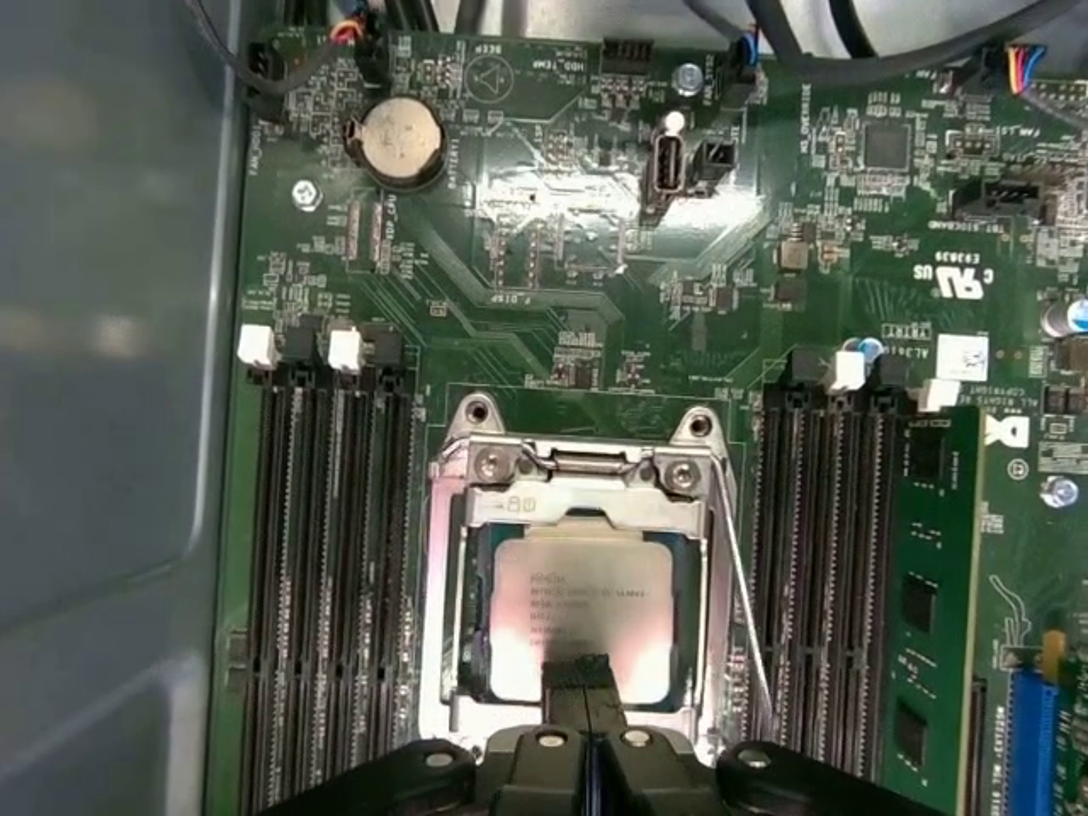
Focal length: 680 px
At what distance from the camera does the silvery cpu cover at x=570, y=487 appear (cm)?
16.3cm

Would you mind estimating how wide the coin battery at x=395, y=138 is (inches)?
0.9in

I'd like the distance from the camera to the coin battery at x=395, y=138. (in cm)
16.4cm

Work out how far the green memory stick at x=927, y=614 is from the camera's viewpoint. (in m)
0.149m

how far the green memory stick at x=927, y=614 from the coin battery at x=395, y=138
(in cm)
16.6cm

